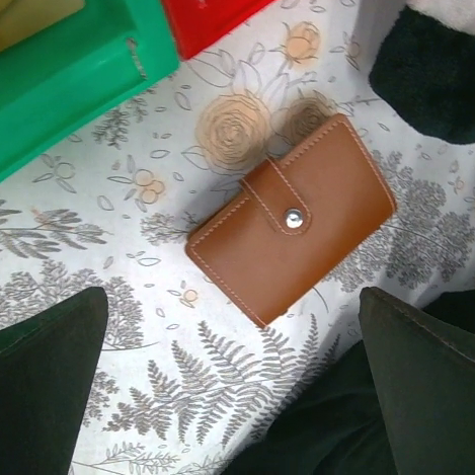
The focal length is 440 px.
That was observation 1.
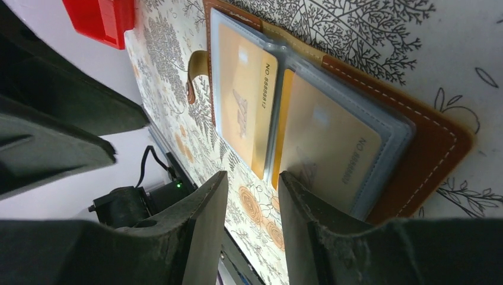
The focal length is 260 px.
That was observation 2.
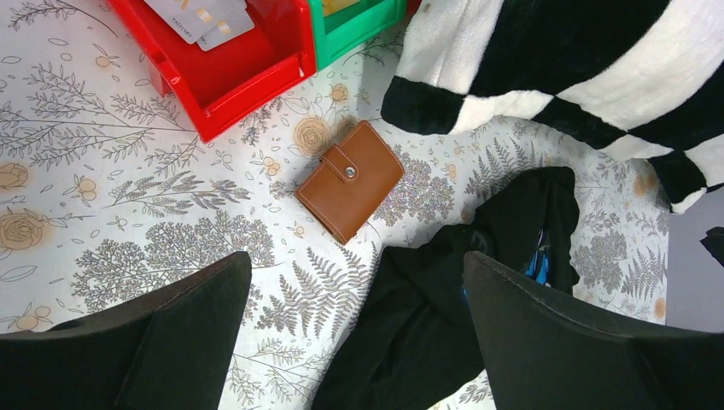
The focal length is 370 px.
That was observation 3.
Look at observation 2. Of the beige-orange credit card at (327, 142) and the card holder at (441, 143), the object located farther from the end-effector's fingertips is the card holder.
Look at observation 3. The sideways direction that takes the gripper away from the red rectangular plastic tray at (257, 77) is right.
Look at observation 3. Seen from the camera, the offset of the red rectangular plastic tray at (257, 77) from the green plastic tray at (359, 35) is 3.2 inches to the left, 2.3 inches down and 2.1 inches back.
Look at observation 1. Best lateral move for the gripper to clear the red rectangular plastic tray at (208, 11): right.
